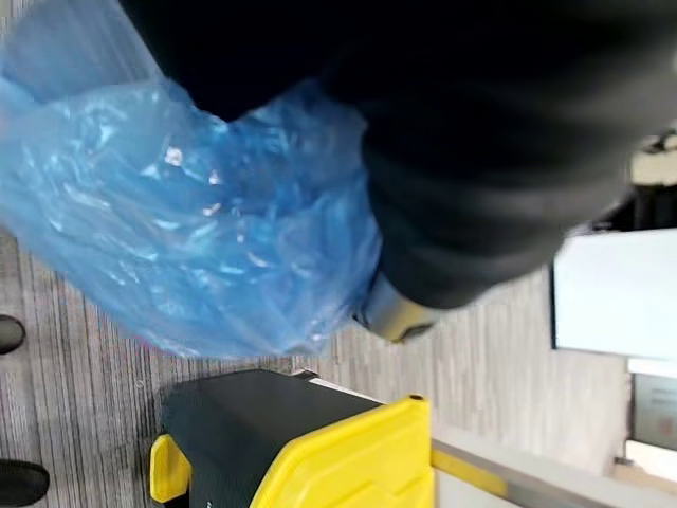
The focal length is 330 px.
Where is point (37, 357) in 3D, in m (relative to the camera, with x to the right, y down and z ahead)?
(-0.492, 0.133, 0.527)

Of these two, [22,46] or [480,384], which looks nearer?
[22,46]

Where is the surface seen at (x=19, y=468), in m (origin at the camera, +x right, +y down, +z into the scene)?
(-0.503, 0.300, 0.501)

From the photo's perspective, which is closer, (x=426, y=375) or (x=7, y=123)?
(x=7, y=123)

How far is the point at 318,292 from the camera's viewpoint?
0.098 metres

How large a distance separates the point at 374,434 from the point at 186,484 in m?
0.441

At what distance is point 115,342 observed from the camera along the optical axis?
593 mm

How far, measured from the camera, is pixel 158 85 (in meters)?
0.089

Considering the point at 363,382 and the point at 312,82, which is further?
the point at 363,382

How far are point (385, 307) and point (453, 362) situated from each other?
4.766ft

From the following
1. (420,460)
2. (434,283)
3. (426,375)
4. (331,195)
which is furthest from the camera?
(426,375)

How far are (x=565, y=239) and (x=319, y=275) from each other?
0.199 ft

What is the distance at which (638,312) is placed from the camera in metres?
2.017

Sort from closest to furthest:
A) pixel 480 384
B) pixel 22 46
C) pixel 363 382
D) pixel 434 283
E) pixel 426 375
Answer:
pixel 434 283, pixel 22 46, pixel 363 382, pixel 426 375, pixel 480 384

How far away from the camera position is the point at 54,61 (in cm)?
12.3

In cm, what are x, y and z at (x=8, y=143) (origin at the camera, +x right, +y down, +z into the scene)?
(-8.5, -3.3, 8.2)

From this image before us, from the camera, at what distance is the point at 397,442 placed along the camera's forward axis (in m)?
0.451

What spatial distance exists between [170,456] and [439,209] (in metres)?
0.735

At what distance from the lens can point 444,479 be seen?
520 millimetres

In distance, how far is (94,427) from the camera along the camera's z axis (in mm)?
576

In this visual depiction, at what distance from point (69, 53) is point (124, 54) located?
0.087 ft

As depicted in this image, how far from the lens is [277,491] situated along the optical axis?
328 mm
